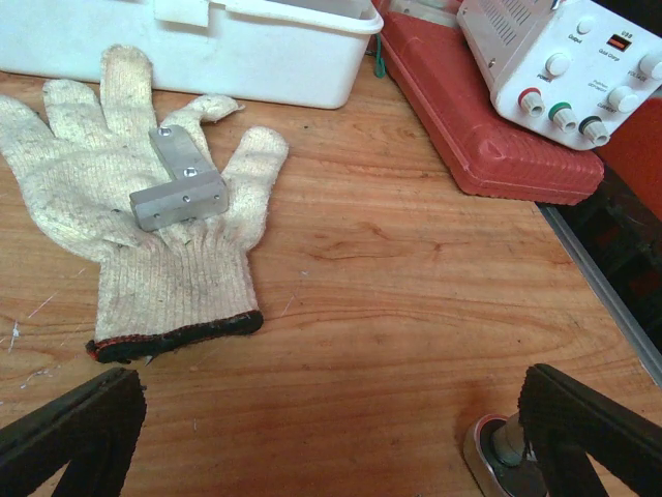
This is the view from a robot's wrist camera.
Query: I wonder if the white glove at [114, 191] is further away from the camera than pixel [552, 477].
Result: yes
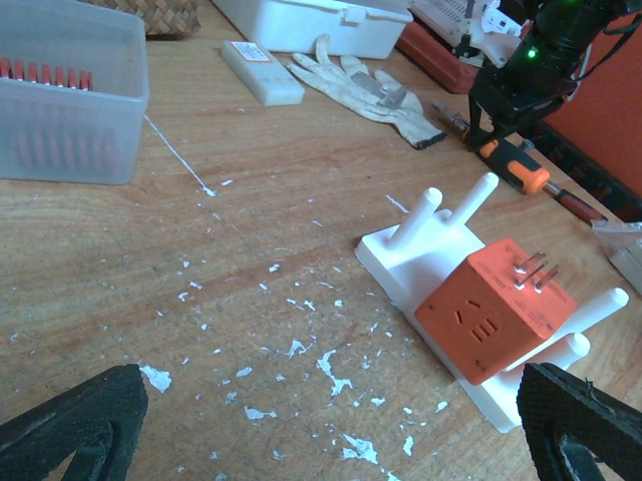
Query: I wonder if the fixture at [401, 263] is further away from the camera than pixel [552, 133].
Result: no
